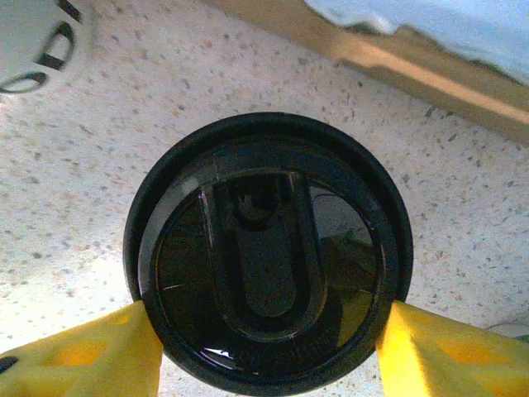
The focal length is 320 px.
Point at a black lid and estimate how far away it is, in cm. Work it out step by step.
Position in the image: (269, 265)
Opposite edges: (200, 129), (341, 376)
Size in the image = sqrt((341 - 200)**2 + (376 - 129)**2) = 284 px
Physical size ~ 8.0 cm
Depth = focal length * physical size / size in the image = 320 * 8.0 / 284 = 9.0 cm
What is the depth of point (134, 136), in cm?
14.8
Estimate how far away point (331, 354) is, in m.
0.089
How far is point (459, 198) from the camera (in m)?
0.154
